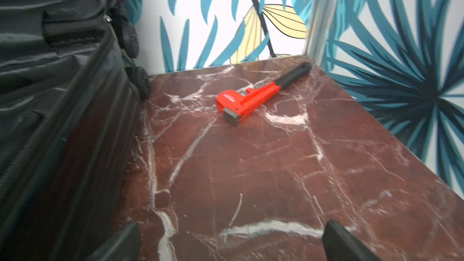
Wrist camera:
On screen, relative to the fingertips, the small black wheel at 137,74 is higher.
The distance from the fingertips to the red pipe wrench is 20.4 cm.
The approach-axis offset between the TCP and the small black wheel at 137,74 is 24.7 cm.
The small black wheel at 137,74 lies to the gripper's left.
